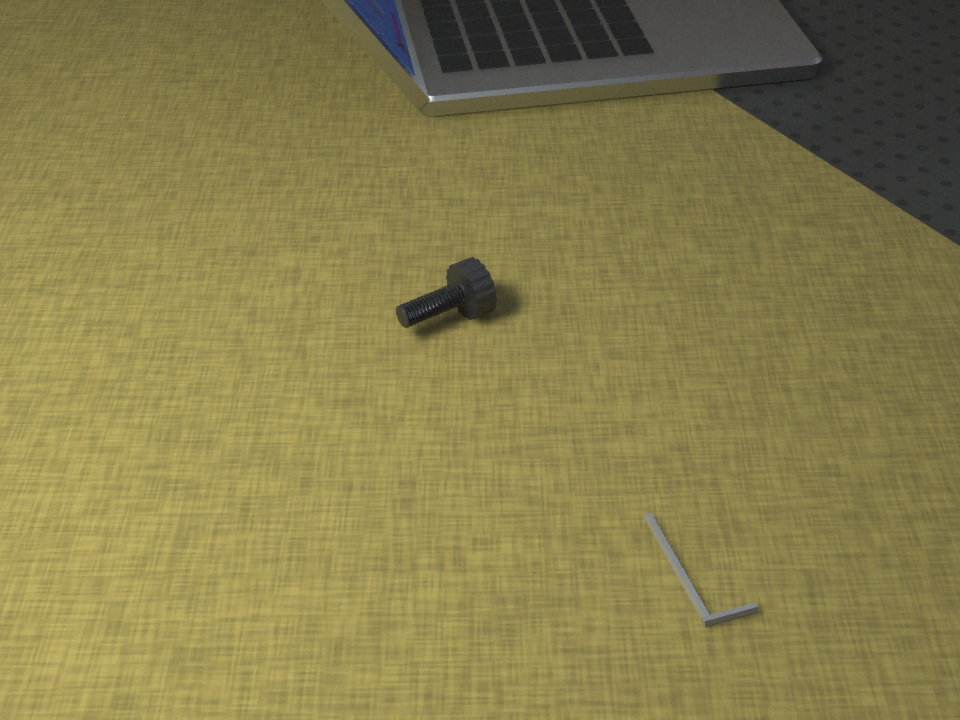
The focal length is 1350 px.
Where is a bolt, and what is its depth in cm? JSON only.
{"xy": [459, 293], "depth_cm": 54.1}
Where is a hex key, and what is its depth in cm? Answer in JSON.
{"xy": [690, 586], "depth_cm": 43.9}
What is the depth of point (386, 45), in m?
0.65
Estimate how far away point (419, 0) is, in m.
0.75
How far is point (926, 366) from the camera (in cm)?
52.5
